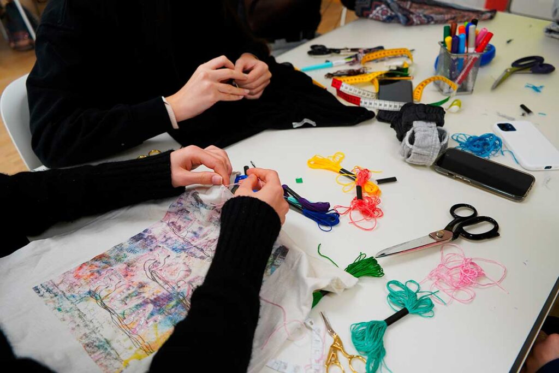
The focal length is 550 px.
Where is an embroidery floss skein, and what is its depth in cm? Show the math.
Position in the image: (461, 275)
Endpoints: (428, 274), (504, 278)
Apparent size = sqrt((504 - 428)^2 + (278 - 274)^2) = 76 px
True size: about 9.0 cm
Depth = focal length * true size / apparent size = 550 * 9.0 / 76 = 65.1 cm
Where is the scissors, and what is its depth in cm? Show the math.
Position in the image: (447, 232)
Endpoints: (375, 256), (494, 219)
Apparent size = sqrt((494 - 375)^2 + (256 - 219)^2) = 125 px
True size: about 15.8 cm
Depth = focal length * true size / apparent size = 550 * 15.8 / 125 = 69.5 cm
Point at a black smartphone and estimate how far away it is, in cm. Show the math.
Position in the image: (485, 173)
Endpoints: (438, 158), (530, 188)
Apparent size = sqrt((530 - 438)^2 + (188 - 158)^2) = 97 px
True size: about 14.1 cm
Depth = focal length * true size / apparent size = 550 * 14.1 / 97 = 79.9 cm
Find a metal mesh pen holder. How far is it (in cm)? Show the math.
Position in the image: (455, 69)
Endpoints: (442, 42), (467, 93)
Apparent size = sqrt((467 - 442)^2 + (93 - 42)^2) = 57 px
True size: about 10.1 cm
Depth = focal length * true size / apparent size = 550 * 10.1 / 57 = 97.5 cm
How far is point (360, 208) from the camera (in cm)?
74.9
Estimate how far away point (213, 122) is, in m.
0.921
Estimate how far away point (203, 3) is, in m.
0.971
